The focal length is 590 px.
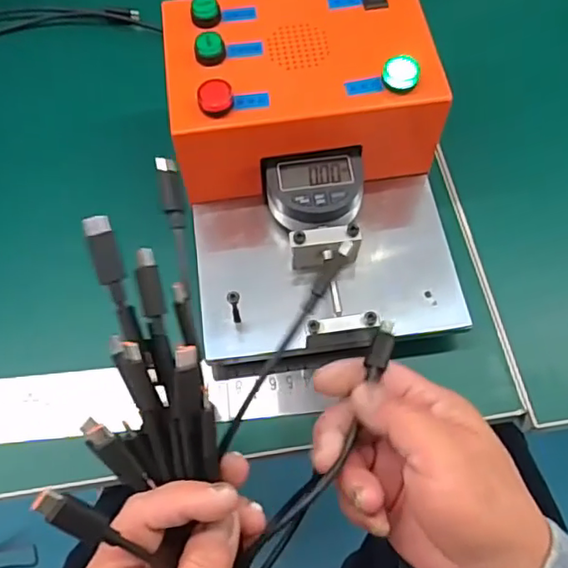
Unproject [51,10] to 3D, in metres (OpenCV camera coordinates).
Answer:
(-0.189, -0.222, 0.473)

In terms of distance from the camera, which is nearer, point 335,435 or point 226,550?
point 226,550

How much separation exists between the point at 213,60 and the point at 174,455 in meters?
0.217

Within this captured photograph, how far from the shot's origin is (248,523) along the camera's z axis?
10.04 inches

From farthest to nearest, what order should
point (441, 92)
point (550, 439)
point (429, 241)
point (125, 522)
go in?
point (550, 439), point (429, 241), point (441, 92), point (125, 522)

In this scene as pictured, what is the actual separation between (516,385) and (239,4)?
0.897 feet

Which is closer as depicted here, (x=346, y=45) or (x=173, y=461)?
(x=173, y=461)

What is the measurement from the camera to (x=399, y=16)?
1.126 ft

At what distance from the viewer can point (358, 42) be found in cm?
33.5

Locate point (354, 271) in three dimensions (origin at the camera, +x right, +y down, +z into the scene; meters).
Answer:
(0.042, -0.007, 0.349)

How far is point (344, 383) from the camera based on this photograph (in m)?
0.287

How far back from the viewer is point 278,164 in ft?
1.119

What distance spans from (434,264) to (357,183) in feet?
0.216

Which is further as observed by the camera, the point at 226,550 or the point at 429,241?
the point at 429,241

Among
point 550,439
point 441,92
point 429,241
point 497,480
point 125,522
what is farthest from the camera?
point 550,439

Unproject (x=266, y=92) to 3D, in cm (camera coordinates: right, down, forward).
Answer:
(-0.9, -10.3, 31.7)

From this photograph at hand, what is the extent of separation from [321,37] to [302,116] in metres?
0.056

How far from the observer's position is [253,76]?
0.324 meters

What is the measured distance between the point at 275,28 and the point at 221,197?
0.102m

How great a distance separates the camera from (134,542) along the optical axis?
21.9 cm

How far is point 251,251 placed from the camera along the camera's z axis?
1.160 feet

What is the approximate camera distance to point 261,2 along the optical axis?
349 millimetres
